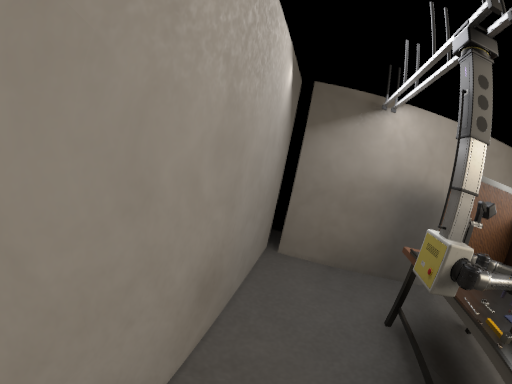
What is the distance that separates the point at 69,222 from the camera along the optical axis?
1.412 ft

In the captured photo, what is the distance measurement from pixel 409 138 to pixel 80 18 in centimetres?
362.9

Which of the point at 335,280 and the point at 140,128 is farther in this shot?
the point at 335,280

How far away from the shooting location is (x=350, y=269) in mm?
3302

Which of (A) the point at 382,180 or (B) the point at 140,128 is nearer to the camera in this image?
(B) the point at 140,128

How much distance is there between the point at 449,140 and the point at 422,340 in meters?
2.738

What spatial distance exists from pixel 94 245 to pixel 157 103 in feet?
1.446

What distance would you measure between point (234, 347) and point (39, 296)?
1557mm

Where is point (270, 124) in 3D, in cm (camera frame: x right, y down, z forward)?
(12.7, -59.3, 205.0)

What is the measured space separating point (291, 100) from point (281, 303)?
7.645 ft

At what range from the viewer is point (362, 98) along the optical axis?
9.785 ft

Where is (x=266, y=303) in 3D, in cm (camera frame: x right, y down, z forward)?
(10.5, 111.1, 221.5)

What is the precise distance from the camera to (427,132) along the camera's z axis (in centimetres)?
277.5

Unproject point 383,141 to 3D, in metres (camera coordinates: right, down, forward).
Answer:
(1.782, -0.706, 2.980)

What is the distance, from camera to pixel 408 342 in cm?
170.9

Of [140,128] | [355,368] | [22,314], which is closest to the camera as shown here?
[22,314]

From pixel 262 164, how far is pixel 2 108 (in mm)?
1964

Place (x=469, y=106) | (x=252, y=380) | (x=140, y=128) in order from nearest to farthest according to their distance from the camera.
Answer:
(x=140, y=128), (x=469, y=106), (x=252, y=380)

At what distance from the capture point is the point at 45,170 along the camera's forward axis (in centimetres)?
34.7

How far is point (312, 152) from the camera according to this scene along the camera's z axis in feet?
10.717

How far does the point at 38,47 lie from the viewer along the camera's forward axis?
0.245 meters

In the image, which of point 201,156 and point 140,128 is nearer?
point 140,128

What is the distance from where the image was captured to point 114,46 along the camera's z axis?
1.369 ft
